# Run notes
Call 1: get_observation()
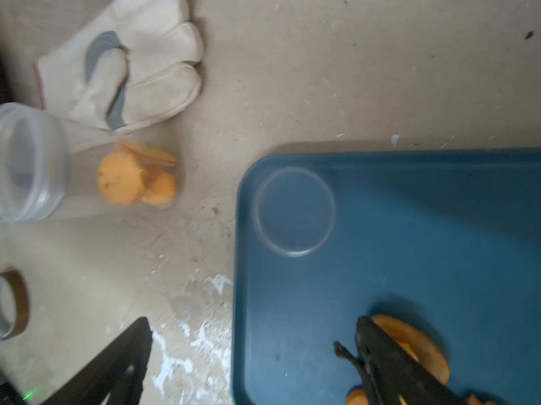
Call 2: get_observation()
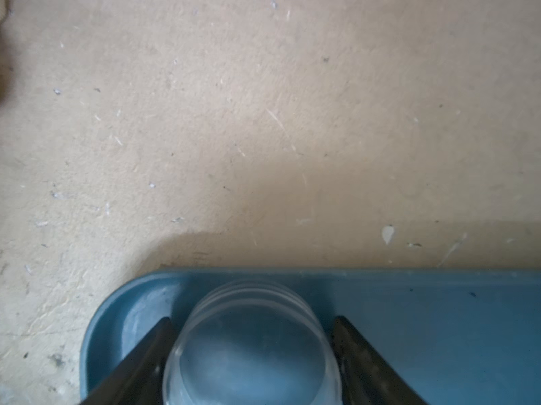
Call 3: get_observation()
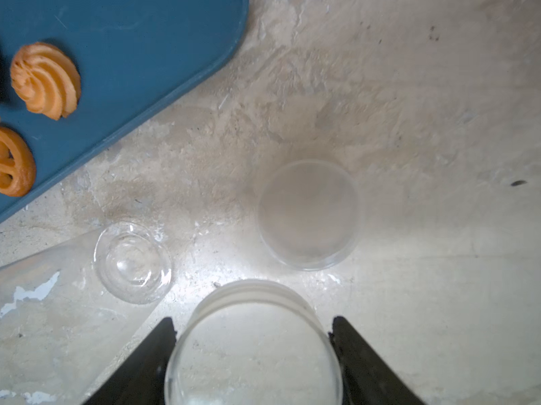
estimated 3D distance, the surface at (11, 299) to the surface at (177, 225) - 158 mm
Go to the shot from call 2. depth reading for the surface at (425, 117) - 103 mm
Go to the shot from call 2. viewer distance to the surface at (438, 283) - 103 mm
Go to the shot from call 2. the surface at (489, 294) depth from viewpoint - 105 mm
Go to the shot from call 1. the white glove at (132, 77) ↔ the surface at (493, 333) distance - 356 mm
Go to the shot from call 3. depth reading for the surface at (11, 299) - 168 mm
